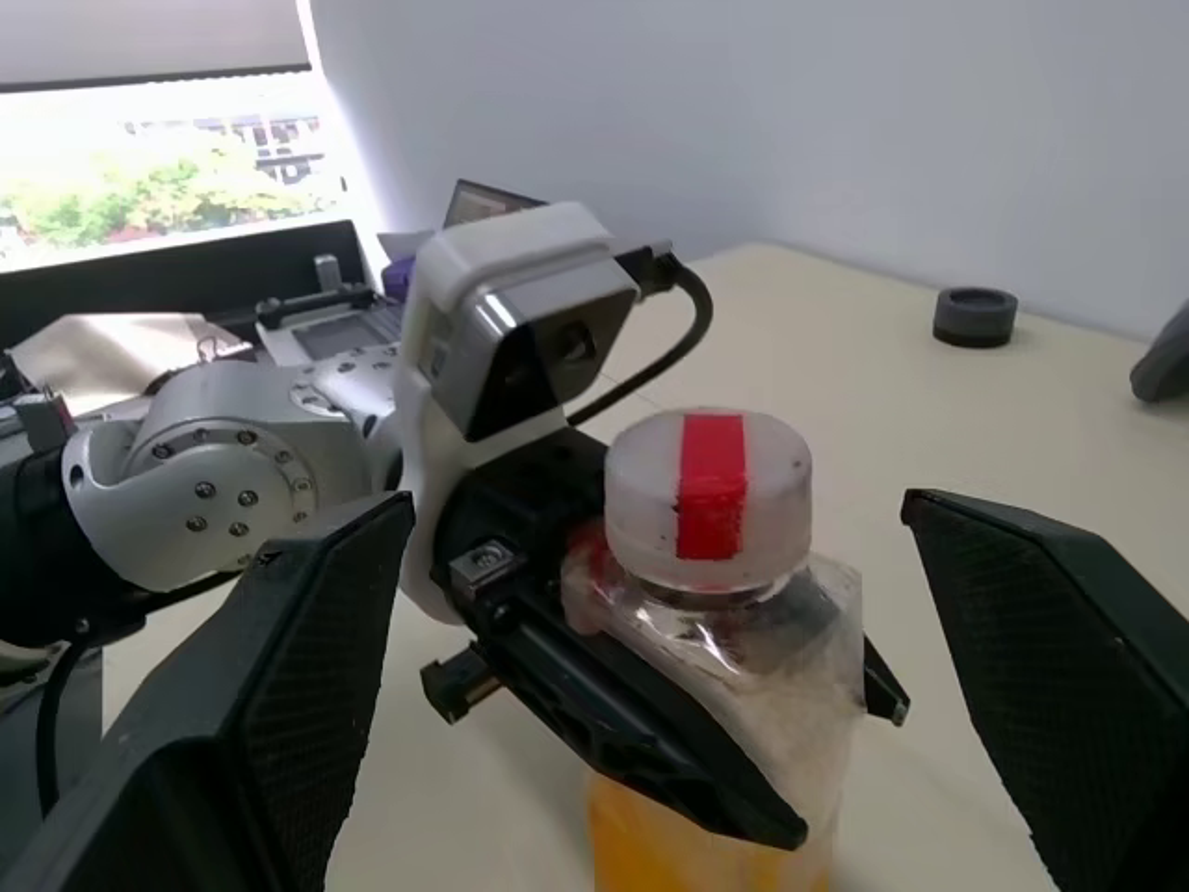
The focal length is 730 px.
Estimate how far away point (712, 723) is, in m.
0.124
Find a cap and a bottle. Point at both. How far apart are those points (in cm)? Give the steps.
Cap: pixel (708, 511), depth ≈ 11.5 cm
Bottle: pixel (695, 567), depth ≈ 12.0 cm
Gap in the image plane ≈ 1.0 cm
Depth gap = 12.0 − 11.5 = 0.5 cm
Straight-line distance = √(gap in the image plane² + depth gap²) = √(1.0² + 0.5²) = 1.1 cm
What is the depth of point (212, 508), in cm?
21.1
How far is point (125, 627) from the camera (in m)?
0.231
